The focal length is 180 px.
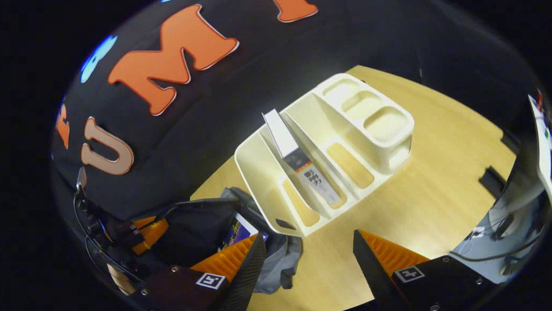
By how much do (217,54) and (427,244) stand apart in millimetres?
805

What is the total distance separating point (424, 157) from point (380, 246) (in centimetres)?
37.5

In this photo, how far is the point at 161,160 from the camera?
2.035ft

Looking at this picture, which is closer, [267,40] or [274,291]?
[274,291]

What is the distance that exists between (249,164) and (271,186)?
3.91 inches

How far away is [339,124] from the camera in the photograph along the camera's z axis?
0.384 m

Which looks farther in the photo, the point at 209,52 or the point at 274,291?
the point at 209,52

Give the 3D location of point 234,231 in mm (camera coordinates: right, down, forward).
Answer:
(-129, 247, 444)

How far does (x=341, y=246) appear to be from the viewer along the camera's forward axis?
32.5 centimetres

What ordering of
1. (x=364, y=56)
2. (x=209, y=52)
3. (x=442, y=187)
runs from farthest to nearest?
(x=364, y=56)
(x=209, y=52)
(x=442, y=187)

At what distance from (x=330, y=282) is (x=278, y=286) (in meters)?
0.146

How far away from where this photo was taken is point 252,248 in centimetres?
11.6

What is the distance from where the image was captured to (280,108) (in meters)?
0.705

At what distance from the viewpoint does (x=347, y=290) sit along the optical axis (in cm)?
24.6

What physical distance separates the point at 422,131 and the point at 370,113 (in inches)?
8.68

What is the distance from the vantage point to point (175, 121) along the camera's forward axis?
54.0cm

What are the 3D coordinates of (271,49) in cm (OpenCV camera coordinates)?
(-3.3, -42.1, 49.0)

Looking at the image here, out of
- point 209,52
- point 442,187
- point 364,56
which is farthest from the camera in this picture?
point 364,56

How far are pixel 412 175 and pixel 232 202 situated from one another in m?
0.473

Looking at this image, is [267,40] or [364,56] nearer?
[267,40]

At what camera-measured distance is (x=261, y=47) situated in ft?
1.550

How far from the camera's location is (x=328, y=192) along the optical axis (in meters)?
0.350

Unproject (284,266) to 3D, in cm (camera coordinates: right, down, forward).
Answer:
(1.0, 30.1, 33.1)
